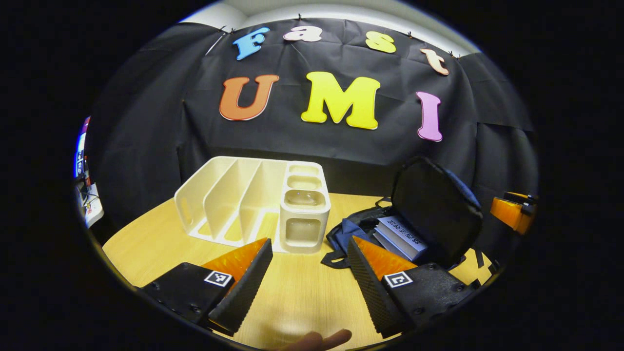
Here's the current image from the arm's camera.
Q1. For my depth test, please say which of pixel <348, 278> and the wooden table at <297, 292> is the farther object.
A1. Pixel <348, 278> is further away.

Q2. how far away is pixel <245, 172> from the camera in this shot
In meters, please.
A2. Depth: 0.457 m.

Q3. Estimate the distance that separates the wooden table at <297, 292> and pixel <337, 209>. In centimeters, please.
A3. The distance is about 38.3 cm.

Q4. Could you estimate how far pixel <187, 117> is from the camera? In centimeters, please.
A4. 59.4 cm, roughly.

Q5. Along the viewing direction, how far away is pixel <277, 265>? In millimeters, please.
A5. 267 mm from the camera.

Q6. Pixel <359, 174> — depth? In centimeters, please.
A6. 68.2 cm.

